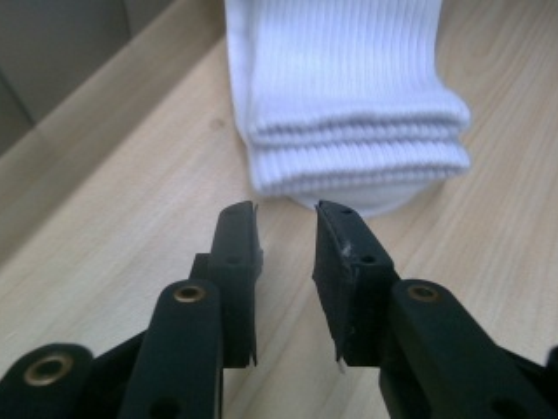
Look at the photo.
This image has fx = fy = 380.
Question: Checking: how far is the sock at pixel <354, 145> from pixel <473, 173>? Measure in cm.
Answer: About 6.9cm.

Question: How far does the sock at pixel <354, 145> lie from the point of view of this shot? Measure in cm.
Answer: About 12.6cm.

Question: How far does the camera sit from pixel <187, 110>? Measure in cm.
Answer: About 15.8cm.

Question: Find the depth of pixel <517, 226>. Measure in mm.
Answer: About 157mm.

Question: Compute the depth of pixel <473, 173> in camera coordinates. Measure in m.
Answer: About 0.165m.

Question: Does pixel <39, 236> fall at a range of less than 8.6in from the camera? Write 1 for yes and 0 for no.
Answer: 1

